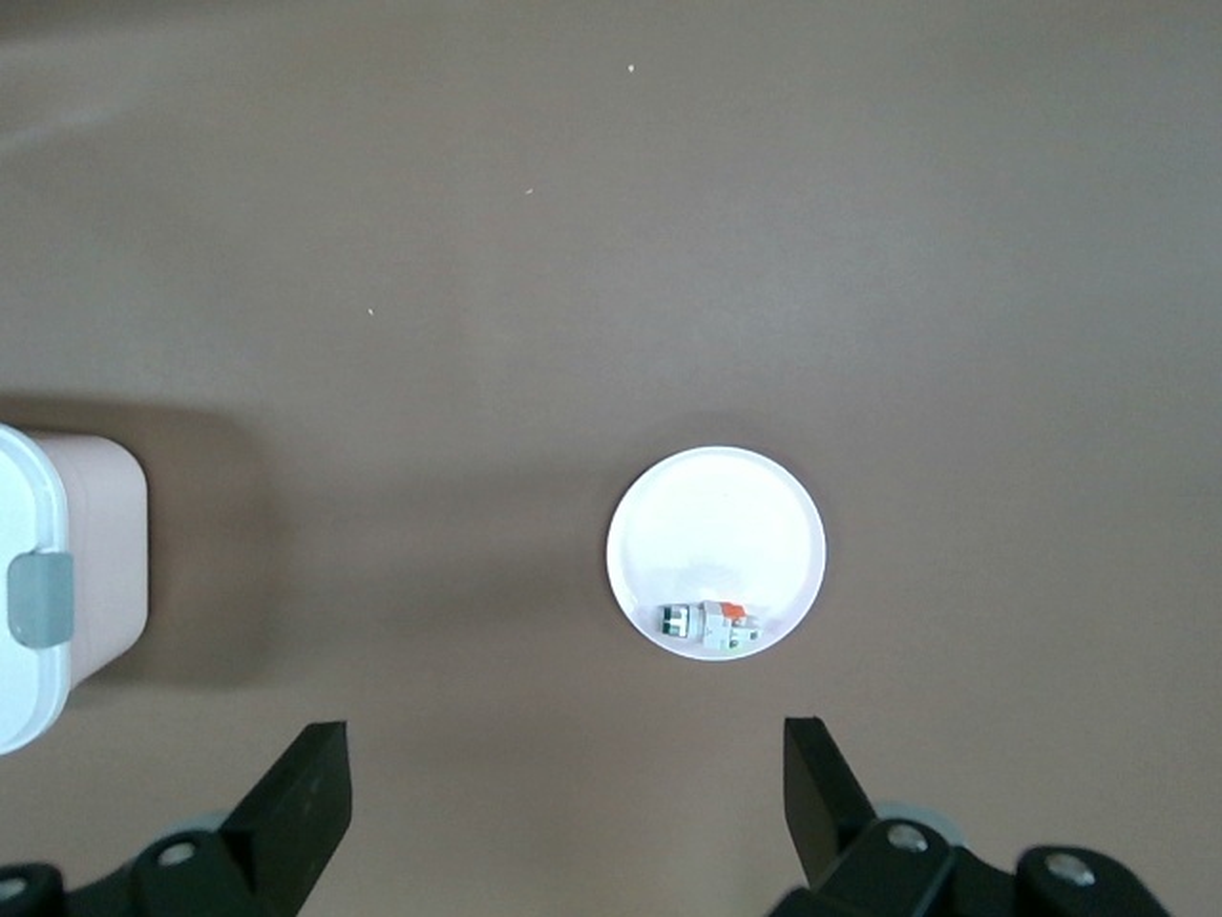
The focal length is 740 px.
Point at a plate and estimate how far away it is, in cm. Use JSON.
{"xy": [715, 526], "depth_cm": 63.5}
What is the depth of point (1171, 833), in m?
0.660
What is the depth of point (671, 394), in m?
0.627
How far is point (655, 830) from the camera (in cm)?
67.0
